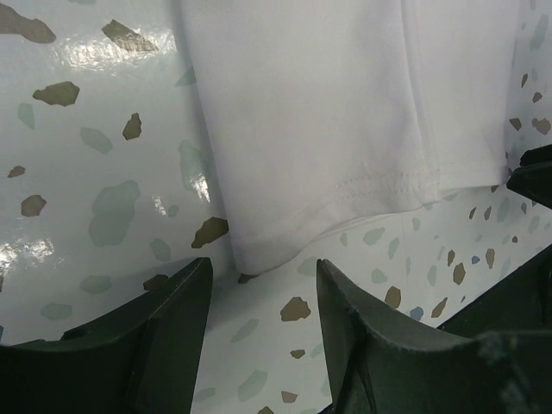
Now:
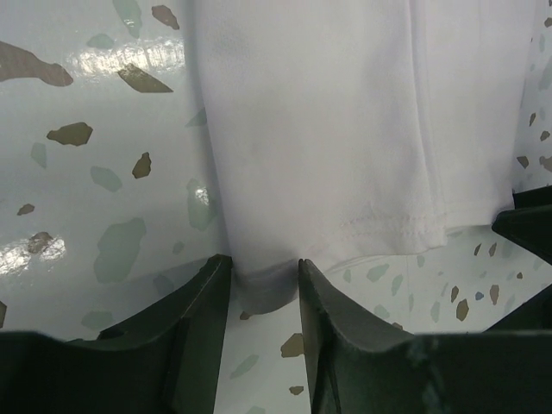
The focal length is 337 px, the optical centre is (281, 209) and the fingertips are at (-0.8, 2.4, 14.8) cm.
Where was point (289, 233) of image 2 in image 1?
[283, 194]
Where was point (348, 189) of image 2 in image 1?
[341, 150]
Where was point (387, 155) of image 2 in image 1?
[379, 115]
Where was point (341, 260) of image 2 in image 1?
[337, 222]
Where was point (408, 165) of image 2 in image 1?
[400, 122]
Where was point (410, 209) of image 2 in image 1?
[403, 166]
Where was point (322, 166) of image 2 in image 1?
[313, 126]
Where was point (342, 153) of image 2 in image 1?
[333, 113]
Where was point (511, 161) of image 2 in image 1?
[503, 124]
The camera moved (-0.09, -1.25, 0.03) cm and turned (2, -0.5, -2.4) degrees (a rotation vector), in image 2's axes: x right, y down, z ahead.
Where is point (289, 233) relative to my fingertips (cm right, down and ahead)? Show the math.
Match in image 1: (283, 194)
Lens distortion: small
With the camera's turn undone = (283, 194) rotated by (-2, 0.5, 2.4) degrees = (286, 206)
Shift in y = 206 - 233 = -27 px
Pixels from centre = 206 - 209 = -3 px
Depth = (focal length * move down - pixels from centre * move ahead) / shift = (337 * (-1.25) - (-3) * 0.03) / (-27) = (-421.25 - (-0.09)) / (-27) = -421.16 / (-27) = 15.6 cm
Right of the camera = (x - centre x) * depth / focal length = (289 - 281) * 15.6 / 337 = 0.4 cm
Down from the camera = (y - centre y) * depth / focal length = (233 - 209) * 15.6 / 337 = 1.1 cm
Offset = (right, down, depth) - fingertips = (0.4, 1.1, 15.6) - (-0.8, 2.4, 14.8) = (1.2, -1.3, 0.8) cm
Between the fingers? no
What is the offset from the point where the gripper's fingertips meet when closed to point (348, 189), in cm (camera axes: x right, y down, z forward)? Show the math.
Match in image 1: (341, 150)
Lens distortion: small
With the camera's turn undone = (341, 150) rotated by (-2, 0.5, 2.4) degrees = (346, 165)
Shift in y = 165 - 189 = -24 px
Pixels from centre = 165 - 209 = -44 px
Depth = (focal length * move down - pixels from centre * move ahead) / shift = (337 * (-1.25) - (-44) * 0.03) / (-24) = (-421.25 - (-1.32)) / (-24) = -419.93 / (-24) = 17.5 cm
Right of the camera = (x - centre x) * depth / focal length = (348 - 281) * 17.5 / 337 = 3.5 cm
Down from the camera = (y - centre y) * depth / focal length = (189 - 209) * 17.5 / 337 = -1.0 cm
Offset = (right, down, depth) - fingertips = (3.5, -1.0, 17.5) - (-0.8, 2.4, 14.8) = (4.3, -3.4, 2.7) cm
Between the fingers? no
